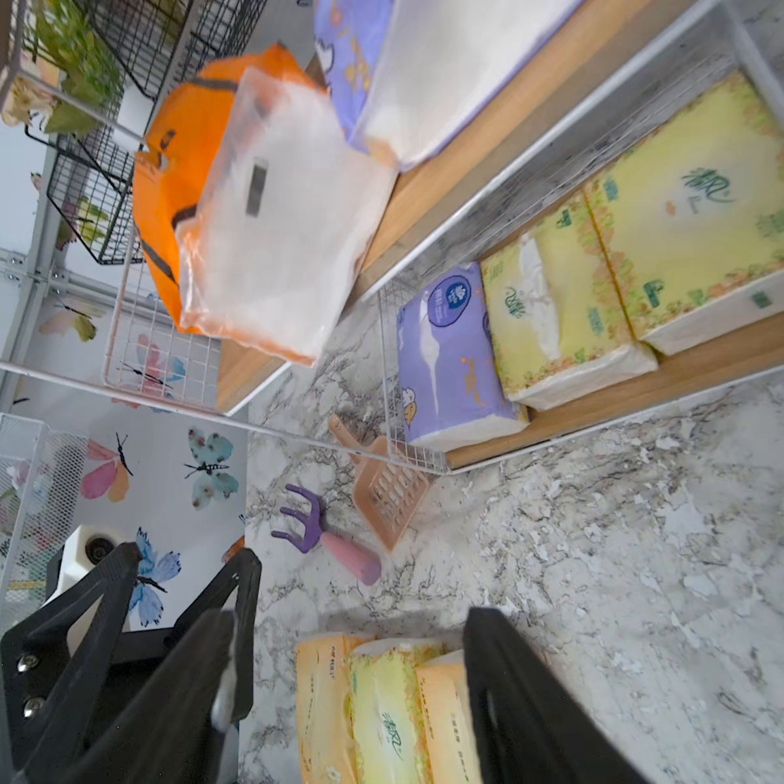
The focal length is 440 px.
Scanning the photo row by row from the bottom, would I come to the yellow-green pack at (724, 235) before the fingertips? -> no
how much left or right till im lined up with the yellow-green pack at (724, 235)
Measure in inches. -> 8.2 inches right
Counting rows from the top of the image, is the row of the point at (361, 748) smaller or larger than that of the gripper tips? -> larger
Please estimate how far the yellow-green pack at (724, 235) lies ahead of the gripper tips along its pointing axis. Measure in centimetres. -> ~18.7 centimetres
